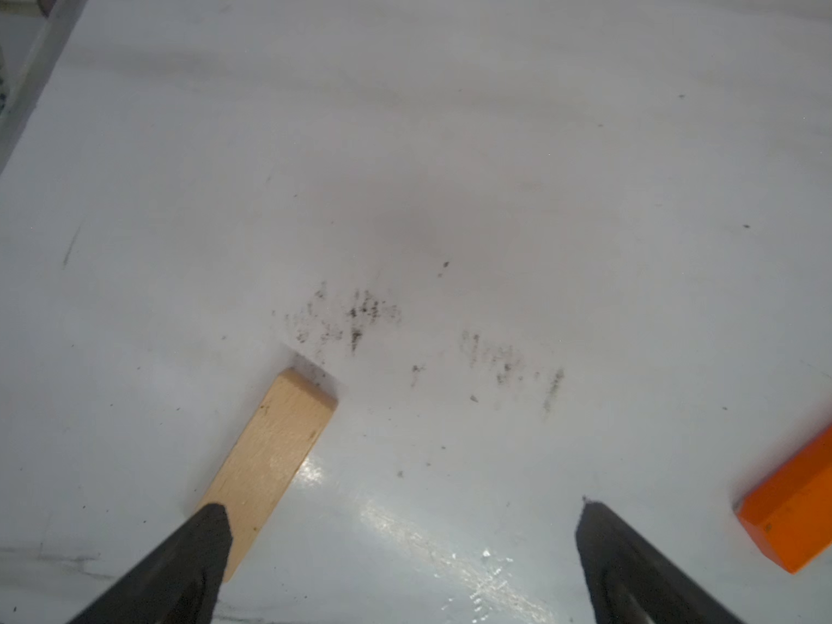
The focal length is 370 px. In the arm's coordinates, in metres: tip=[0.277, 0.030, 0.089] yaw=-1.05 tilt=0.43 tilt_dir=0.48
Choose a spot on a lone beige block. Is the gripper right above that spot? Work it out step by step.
Lone beige block: pixel (272, 470)
Going straight down, the gripper lands at: (402, 425)
Offset right in the picture ~ -0.057 m
Offset up in the picture ~ -0.013 m
Picture right, in the arm's axes = (cos(yaw), sin(yaw)) = (cos(-1.05), sin(-1.05)) = (0.498, -0.867)
Picture up, in the arm's axes = (-sin(yaw), cos(yaw)) = (0.867, 0.498)
Move = offset right * picture right + offset up * picture up = -0.057 * (0.498, -0.867) + (-0.013) * (0.867, 0.498) = (-0.040, 0.043) m
Goal = tip + move = (0.277, 0.030) + (-0.040, 0.043) = (0.237, 0.073) m
Distance to move = sqrt((-0.040)**2 + 0.043**2) = 0.059 m
Lined up (within 0.02 m)? 0.059 >= 0.02, so no
